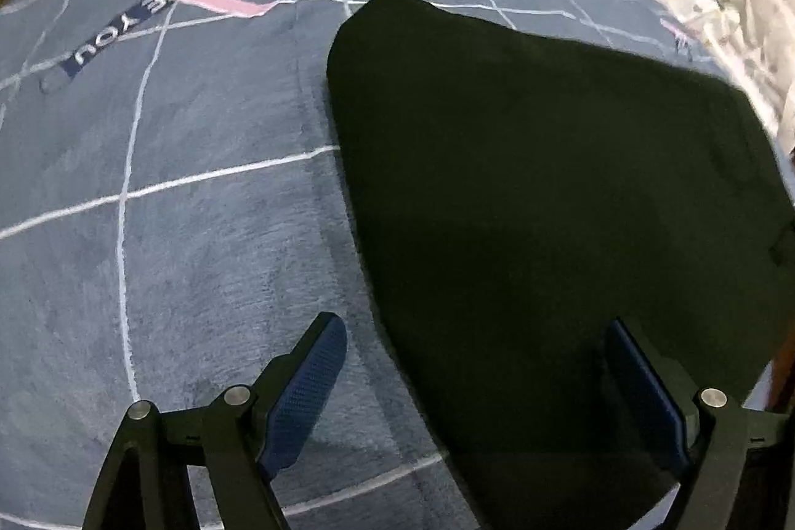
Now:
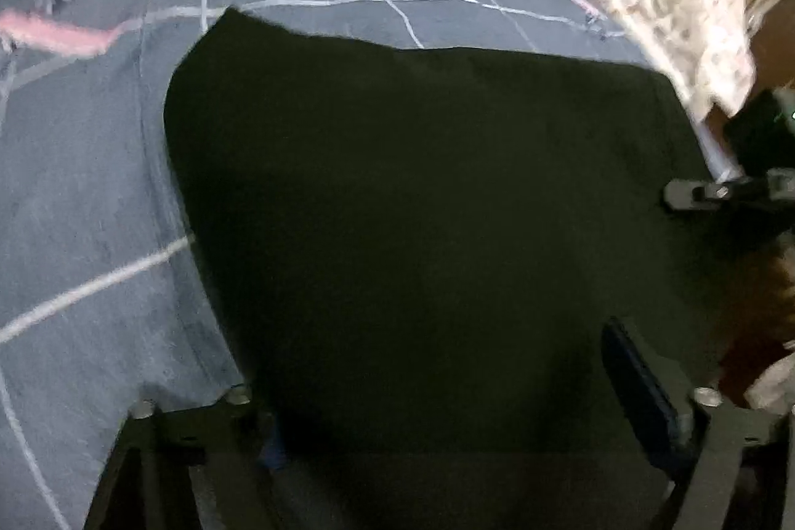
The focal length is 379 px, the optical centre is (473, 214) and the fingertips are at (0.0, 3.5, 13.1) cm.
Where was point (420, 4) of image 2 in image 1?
[525, 16]
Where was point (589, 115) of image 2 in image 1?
[675, 116]
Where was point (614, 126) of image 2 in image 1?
[699, 131]
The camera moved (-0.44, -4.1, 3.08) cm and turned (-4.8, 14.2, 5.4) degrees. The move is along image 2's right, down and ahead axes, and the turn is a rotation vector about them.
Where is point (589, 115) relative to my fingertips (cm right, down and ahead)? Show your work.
Match in image 1: (675, 116)
Lens distortion: too large to triangulate
Depth ≈ 20.3 cm
Right of the camera ≈ 6.6 cm
Down from the camera ≈ -5.6 cm
From the fingertips = (right, down, depth) − fingertips = (6.6, -5.6, 20.3) − (0.0, 3.5, 13.1) = (6.6, -9.1, 7.2) cm
If I closed now, would that point be between the fingertips? no
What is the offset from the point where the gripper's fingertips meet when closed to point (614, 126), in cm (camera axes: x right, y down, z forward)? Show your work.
Match in image 1: (699, 131)
Lens distortion: too large to triangulate
Depth ≈ 21.0 cm
Right of the camera ≈ 8.4 cm
Down from the camera ≈ -5.3 cm
From the fingertips = (right, down, depth) − fingertips = (8.4, -5.3, 21.0) − (0.0, 3.5, 13.1) = (8.4, -8.8, 7.9) cm
If I closed now, would that point be between the fingertips? no
